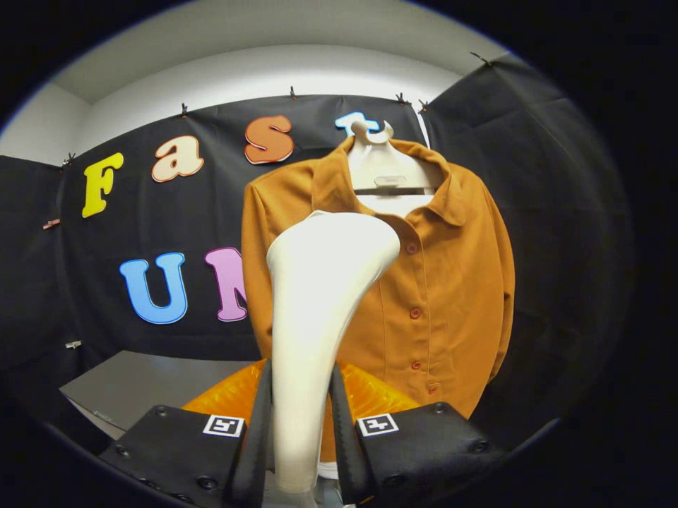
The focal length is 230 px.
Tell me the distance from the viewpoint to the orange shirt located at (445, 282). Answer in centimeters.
31.0 centimeters
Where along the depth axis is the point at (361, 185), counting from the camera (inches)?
12.1 inches
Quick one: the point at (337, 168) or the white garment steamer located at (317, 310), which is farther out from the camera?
The point at (337, 168)
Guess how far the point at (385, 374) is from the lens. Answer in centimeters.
29.5 centimeters
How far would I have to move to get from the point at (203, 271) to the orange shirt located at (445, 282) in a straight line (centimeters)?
77.4 centimeters
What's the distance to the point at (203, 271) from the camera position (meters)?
0.736 meters
